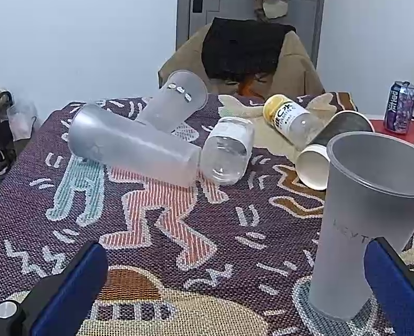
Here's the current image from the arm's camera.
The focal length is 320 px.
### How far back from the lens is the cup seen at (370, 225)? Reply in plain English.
Maybe 180 mm.

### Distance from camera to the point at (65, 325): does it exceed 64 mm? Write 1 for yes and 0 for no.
1

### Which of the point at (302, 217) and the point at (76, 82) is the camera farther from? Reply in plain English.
The point at (76, 82) is further.

